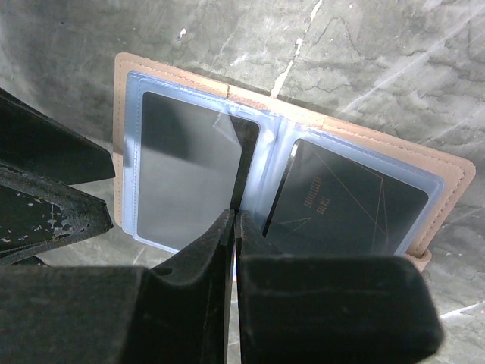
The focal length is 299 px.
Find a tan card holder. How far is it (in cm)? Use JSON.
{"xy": [447, 171], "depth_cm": 11.2}
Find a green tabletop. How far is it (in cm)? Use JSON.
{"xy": [394, 46], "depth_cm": 10.5}
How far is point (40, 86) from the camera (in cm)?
16.7
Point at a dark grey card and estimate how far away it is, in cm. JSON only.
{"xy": [189, 174], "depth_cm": 14.5}
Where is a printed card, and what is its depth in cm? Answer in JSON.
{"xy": [342, 205], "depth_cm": 12.2}
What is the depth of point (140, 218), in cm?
16.5
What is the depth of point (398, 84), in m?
0.11
